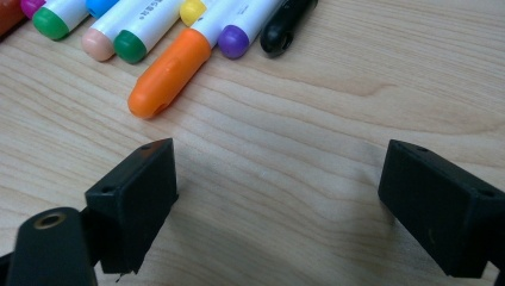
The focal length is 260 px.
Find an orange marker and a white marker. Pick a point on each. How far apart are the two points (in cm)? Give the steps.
Orange marker: pixel (167, 75), depth ≈ 11.2 cm
White marker: pixel (241, 32), depth ≈ 12.6 cm
Offset across the image ≈ 4.0 cm
Depth offset = 12.6 − 11.2 = 1.4 cm
Distance = √(offset across the image² + depth offset²) = √(4.0² + 1.4²) = 4.2 cm
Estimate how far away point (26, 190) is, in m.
0.104
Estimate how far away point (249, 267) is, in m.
0.091
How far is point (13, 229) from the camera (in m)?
0.097
